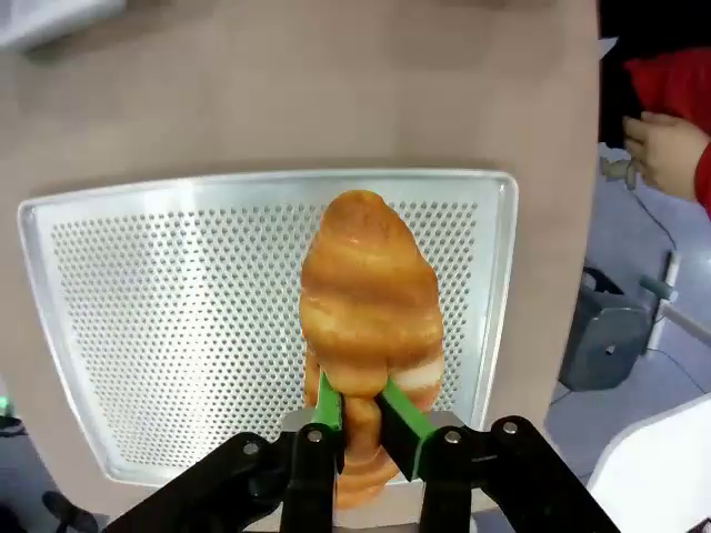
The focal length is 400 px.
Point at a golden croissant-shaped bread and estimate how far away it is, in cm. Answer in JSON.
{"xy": [371, 317], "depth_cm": 12.2}
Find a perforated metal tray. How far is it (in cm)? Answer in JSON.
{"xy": [167, 283], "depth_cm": 29.3}
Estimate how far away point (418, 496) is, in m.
0.409
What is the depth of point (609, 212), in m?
1.288
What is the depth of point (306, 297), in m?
0.127
